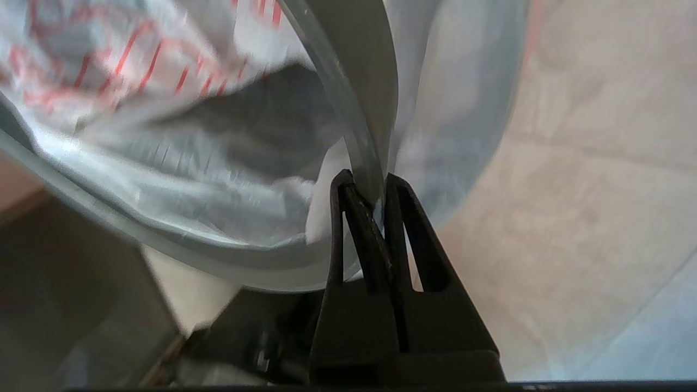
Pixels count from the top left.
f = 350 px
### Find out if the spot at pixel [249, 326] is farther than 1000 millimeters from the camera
nope

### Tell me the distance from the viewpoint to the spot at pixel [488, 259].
513 millimeters

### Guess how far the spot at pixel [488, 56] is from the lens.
342 millimeters

